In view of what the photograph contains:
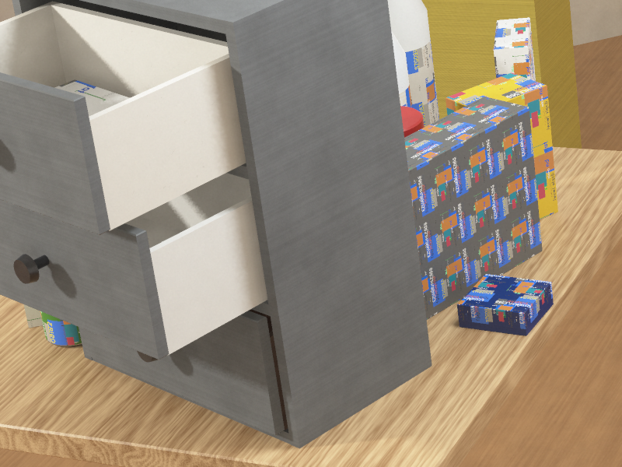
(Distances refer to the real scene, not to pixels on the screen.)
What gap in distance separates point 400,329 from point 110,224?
380mm

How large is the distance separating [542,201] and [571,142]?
1.98m

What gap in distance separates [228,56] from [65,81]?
28.9cm

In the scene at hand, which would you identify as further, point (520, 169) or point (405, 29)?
point (405, 29)

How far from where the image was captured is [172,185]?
5.776ft

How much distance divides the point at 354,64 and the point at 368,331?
26.6 centimetres

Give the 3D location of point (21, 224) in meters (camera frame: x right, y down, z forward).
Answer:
(-0.267, -0.008, 1.873)

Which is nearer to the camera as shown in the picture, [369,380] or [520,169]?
[369,380]

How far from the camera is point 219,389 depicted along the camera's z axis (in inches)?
77.09

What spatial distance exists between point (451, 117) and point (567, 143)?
6.914 ft

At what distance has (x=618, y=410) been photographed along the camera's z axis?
3.48 metres

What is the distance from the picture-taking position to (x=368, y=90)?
1877 millimetres

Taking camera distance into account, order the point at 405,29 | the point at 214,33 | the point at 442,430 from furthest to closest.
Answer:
the point at 405,29, the point at 214,33, the point at 442,430

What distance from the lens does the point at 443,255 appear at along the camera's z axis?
2.11 m

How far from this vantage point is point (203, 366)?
6.440ft

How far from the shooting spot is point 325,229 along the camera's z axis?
6.158 ft

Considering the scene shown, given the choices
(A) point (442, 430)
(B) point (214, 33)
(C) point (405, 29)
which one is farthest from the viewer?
(C) point (405, 29)

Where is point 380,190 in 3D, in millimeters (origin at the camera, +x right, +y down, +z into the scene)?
(66, -41, 1918)

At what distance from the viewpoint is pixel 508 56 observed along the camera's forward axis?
2.32m

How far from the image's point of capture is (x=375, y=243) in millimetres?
1929

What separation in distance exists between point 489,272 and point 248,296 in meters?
0.40

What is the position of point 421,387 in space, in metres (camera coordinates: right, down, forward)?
(0.109, 0.150, 1.994)

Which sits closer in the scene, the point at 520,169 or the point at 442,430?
the point at 442,430
